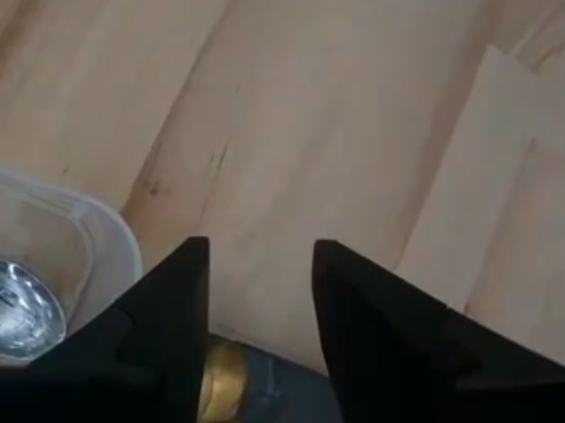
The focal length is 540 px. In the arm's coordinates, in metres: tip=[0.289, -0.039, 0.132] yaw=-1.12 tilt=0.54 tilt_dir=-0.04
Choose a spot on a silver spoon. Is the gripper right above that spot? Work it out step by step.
Silver spoon: at (7, 312)
Spot straight below the gripper: (159, 253)
Error right in the picture ≈ -0.063 m
Error up in the picture ≈ -0.022 m
Picture right, in the arm's axes = (cos(yaw), sin(yaw)) = (cos(-1.12), sin(-1.12)) = (0.436, -0.900)
Picture up, in the arm's axes = (-sin(yaw), cos(yaw)) = (0.900, 0.436)
Move = error right × picture right + error up × picture up = -0.063 × (0.436, -0.900) + (-0.022) × (0.900, 0.436) = (-0.047, 0.047) m
Goal = tip + move = (0.289, -0.039) + (-0.047, 0.047) = (0.242, 0.008) m
Distance to move = √((-0.047)² + 0.047²) = 0.066 m
Lined up (within 0.02 m)? 0.066 ≥ 0.02, so no
